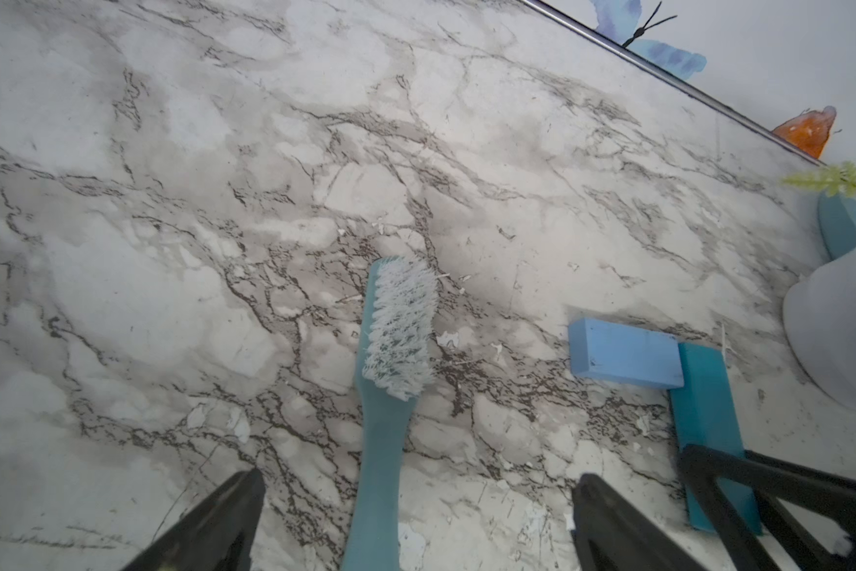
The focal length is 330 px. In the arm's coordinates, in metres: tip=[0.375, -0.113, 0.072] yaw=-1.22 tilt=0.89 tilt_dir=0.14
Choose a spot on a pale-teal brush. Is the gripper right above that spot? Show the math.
Pale-teal brush: at (396, 331)
Where the gripper would land: (380, 471)
Error right in the image ≈ 0.004 m
Error up in the image ≈ 0.057 m
Image right, in the arm's axes = (cos(yaw), sin(yaw)) = (cos(-1.22), sin(-1.22)) = (0.344, -0.939)
Image up, in the arm's axes = (-sin(yaw), cos(yaw)) = (0.939, 0.344)
Move = error right × image right + error up × image up = 0.004 × (0.344, -0.939) + 0.057 × (0.939, 0.344) = (0.055, 0.016) m
Target = tip + move = (0.375, -0.113) + (0.055, 0.016) = (0.430, -0.097) m
Length of the move = √(0.055² + 0.016²) = 0.057 m
Lined up (within 0.02 m)? 0.057 ≥ 0.02, so no
